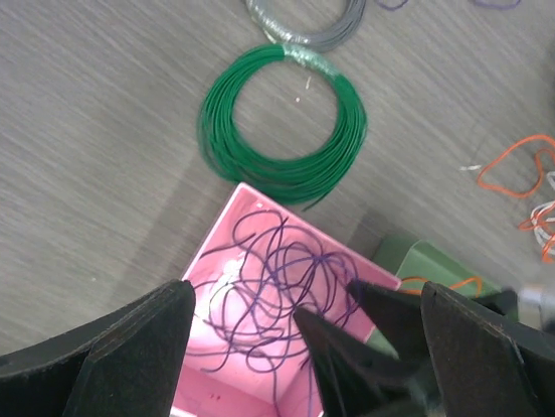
Which side edge of the image, left or right, would the green tray located at 400,251 reach if pushed sideways along the longest route out? left
If the image were mirrored left to right before planning, on which side, left or right, would the green tray located at 400,251 appear? left
